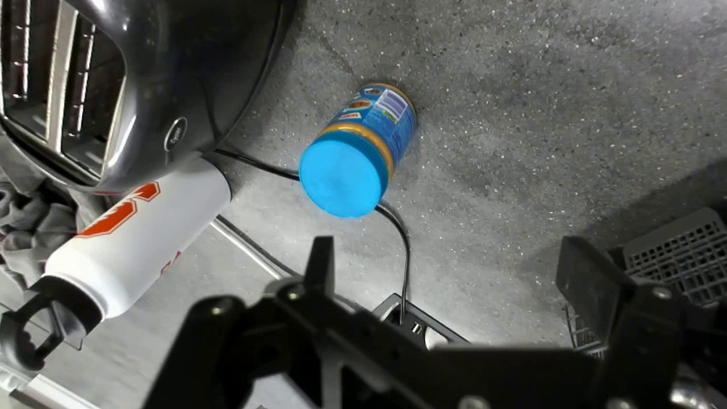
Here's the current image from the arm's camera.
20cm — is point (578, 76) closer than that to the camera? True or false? false
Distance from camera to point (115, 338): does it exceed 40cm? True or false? true
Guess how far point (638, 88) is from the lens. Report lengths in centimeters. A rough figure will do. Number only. 35
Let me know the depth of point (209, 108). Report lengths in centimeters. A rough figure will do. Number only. 35
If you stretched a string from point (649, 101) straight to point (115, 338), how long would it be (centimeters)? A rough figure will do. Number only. 115
